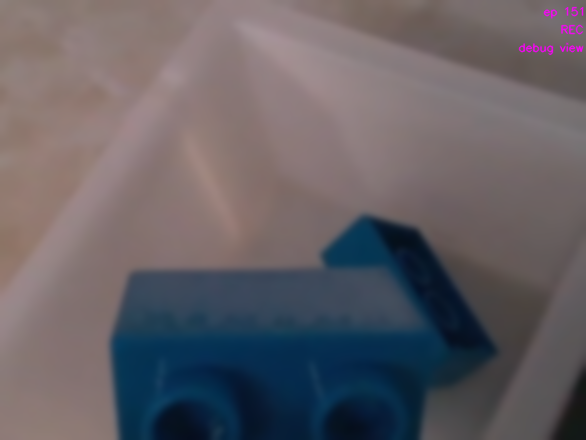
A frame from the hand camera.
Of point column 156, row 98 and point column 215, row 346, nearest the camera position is point column 215, row 346.
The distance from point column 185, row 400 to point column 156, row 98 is 13 cm.
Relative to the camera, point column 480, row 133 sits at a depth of 17 cm.
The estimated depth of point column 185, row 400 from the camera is 7 cm.
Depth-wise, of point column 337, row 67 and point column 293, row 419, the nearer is point column 293, row 419.
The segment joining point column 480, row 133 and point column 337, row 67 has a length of 4 cm.
